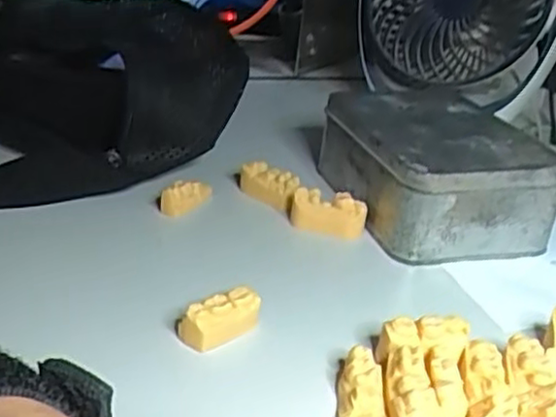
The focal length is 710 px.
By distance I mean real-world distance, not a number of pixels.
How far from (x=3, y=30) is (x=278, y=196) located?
0.21 m

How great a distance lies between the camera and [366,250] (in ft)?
1.25

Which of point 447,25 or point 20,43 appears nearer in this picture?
point 20,43

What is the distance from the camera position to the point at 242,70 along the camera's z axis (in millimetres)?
443

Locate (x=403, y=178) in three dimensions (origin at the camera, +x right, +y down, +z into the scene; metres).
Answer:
(0.061, -0.014, 0.348)

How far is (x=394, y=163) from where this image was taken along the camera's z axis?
1.167 ft

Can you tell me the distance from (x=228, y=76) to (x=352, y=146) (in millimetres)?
88

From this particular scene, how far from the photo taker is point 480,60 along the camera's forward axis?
22.01 inches

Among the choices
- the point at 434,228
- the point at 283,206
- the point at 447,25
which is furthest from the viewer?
the point at 447,25

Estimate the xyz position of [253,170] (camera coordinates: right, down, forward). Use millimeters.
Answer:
(-14, -22, 404)

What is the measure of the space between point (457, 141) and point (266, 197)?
0.352ft

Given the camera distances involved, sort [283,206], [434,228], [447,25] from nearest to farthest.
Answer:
[434,228]
[283,206]
[447,25]

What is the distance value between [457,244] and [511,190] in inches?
1.47

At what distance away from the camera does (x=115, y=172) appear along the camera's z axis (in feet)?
1.28

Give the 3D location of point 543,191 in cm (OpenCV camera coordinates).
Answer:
(13.4, -0.9, 36.5)

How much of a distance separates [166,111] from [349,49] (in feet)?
1.05

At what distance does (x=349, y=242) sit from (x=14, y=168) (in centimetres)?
18.3

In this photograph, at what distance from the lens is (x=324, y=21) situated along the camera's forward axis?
0.64 meters

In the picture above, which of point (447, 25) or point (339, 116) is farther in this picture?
point (447, 25)

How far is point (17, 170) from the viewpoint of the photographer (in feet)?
1.21

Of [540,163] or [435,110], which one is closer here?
[540,163]

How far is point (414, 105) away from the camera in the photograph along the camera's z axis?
42.8 cm

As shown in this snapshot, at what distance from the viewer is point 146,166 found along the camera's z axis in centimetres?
39.3
